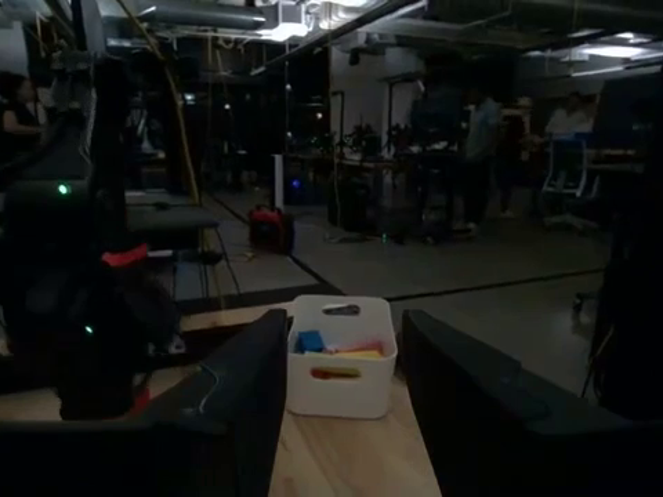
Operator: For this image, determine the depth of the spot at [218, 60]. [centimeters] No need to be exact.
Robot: 533 cm
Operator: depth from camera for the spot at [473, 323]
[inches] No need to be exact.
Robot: 117 in
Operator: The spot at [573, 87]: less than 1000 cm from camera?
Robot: yes
